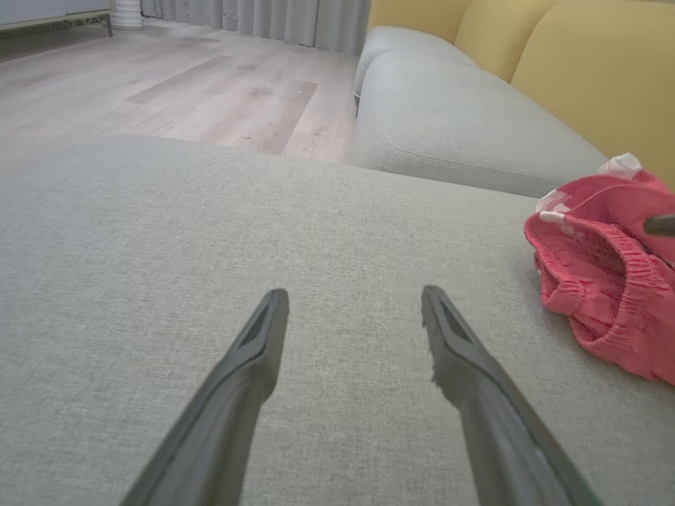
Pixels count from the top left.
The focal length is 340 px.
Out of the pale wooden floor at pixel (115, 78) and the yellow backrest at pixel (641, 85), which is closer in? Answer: The yellow backrest.
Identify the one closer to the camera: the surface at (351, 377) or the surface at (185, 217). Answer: The surface at (351, 377).
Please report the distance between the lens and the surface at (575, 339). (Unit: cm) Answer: 22.0cm.
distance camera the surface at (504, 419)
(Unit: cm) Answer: 6.1cm.
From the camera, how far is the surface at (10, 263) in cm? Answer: 22.6cm.
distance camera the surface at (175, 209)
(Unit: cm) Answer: 29.2cm.
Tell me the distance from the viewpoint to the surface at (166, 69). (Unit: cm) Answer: 203.1cm.
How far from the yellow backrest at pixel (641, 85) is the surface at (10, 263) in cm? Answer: 113.6cm.
